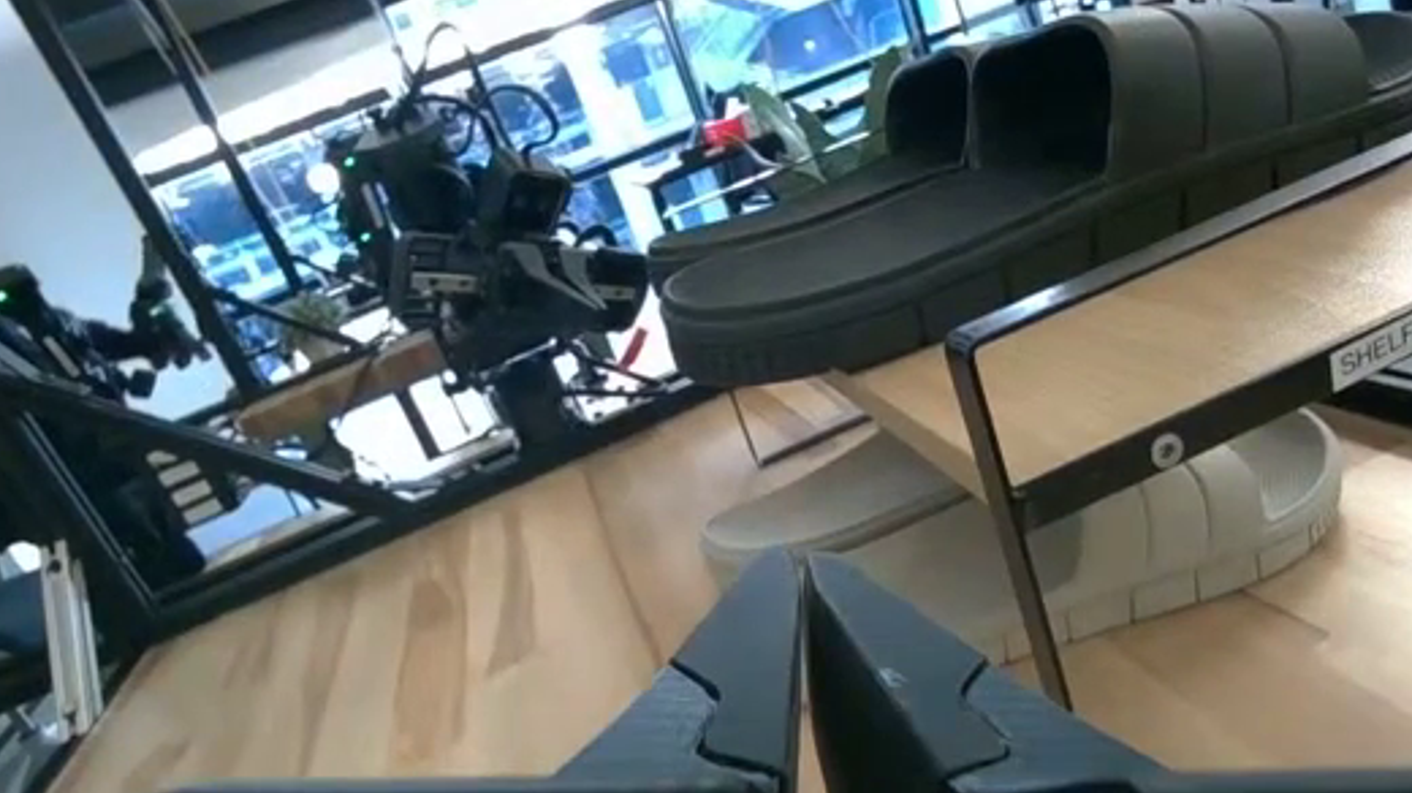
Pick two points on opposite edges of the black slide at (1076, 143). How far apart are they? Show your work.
Real size ≈ 26.3 cm
Opposite edges: (665, 328), (1366, 14)
Size in pixels = √((1366 - 665)² + (328 - 14)²) = 768 px
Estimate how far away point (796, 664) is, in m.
0.076
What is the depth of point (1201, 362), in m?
0.199
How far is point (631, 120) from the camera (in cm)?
370.9
